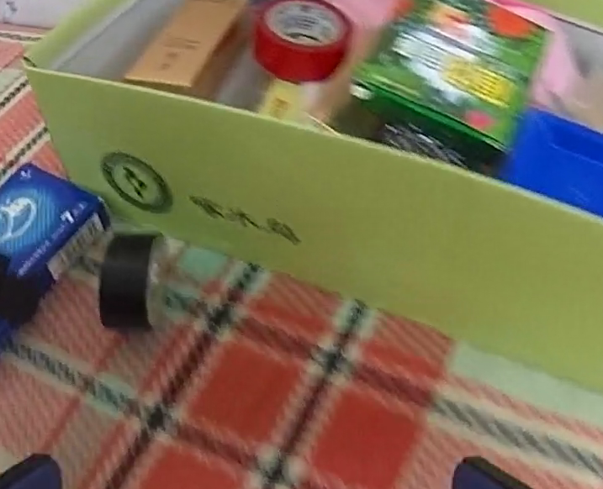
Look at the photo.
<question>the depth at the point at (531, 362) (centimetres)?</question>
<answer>23.6 centimetres</answer>
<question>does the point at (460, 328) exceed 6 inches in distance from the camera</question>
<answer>yes</answer>
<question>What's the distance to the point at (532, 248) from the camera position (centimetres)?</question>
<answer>18.8 centimetres</answer>
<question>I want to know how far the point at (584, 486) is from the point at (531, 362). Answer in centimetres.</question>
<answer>5.5 centimetres</answer>
